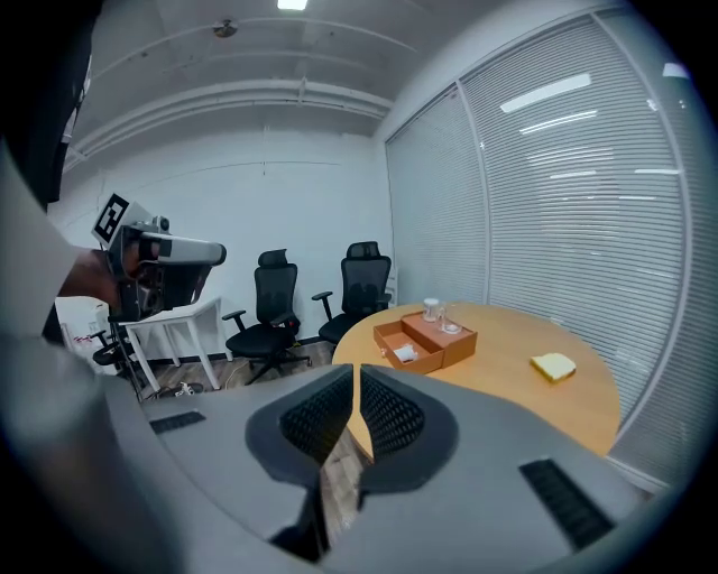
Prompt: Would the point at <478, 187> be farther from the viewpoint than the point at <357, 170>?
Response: No.

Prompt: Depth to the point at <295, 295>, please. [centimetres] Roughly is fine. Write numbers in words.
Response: One hundred eighty centimetres.

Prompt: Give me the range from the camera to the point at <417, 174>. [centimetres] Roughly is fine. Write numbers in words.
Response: One hundred thirty-three centimetres.

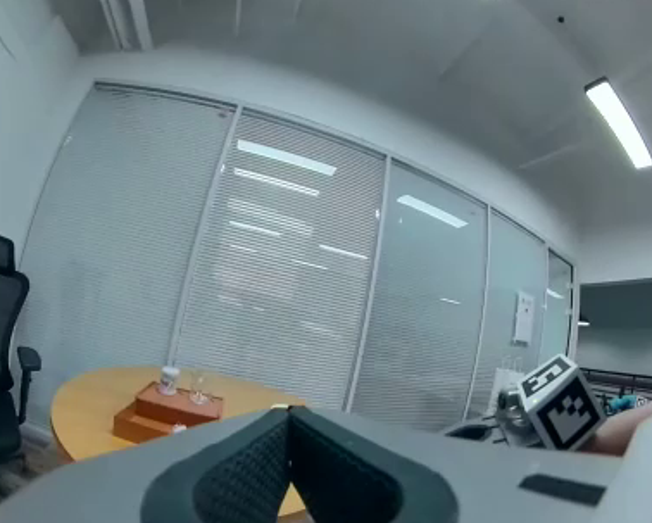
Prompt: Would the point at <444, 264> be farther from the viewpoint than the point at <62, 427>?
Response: Yes.

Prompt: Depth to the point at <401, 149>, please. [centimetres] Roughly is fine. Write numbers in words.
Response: One hundred ninety-one centimetres.

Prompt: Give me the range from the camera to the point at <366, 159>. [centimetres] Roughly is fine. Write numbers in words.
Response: One hundred seventy-seven centimetres.

